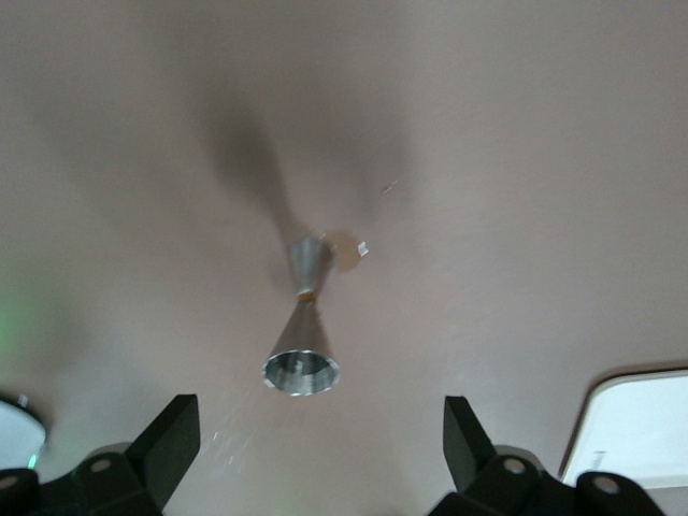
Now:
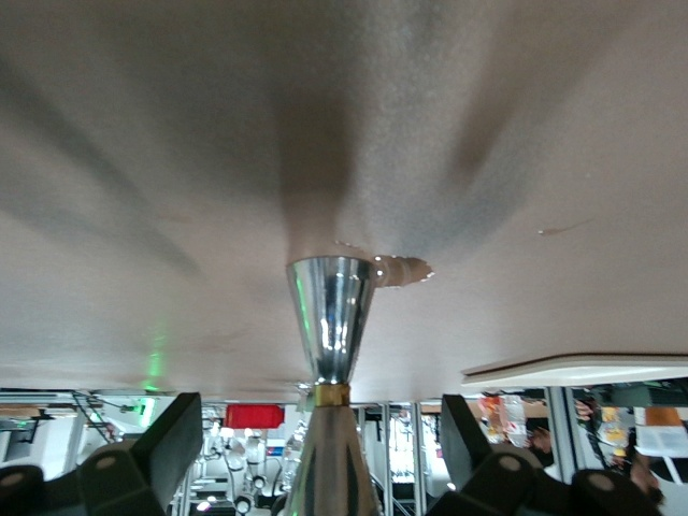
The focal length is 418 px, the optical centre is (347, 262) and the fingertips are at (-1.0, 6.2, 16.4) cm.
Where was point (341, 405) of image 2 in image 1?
[307, 302]
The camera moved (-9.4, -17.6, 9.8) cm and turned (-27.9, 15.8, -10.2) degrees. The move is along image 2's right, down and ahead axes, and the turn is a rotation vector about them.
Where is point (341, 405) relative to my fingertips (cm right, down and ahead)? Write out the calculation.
Same point in image 1: (307, 302)
Lens distortion: small
With the camera's turn undone = (307, 302) rotated by (27.9, -15.8, 10.2) degrees = (186, 63)
Disparity in y = 63 - 405 = -342 px
Pixels from centre = 63 - 262 = -199 px
Depth = (focal length × move down - pixels from centre × move ahead) / disparity = (418 × (-17.6) - (-199) × 9.8) / (-342) = (-7356.8 - (-1950.2)) / (-342) = -5406.6 / (-342) = 15.8 cm
Right of the camera = (x - centre x) × depth / focal length = (341 - 347) × 15.8 / 418 = -0.2 cm
Down from the camera = (y - centre y) × depth / focal length = (405 - 262) × 15.8 / 418 = 5.4 cm
Offset = (right, down, depth) - fingertips = (-0.2, 5.4, 15.8) - (-1.0, 6.2, 16.4) = (0.8, -0.8, -0.6) cm
Between the fingers? yes
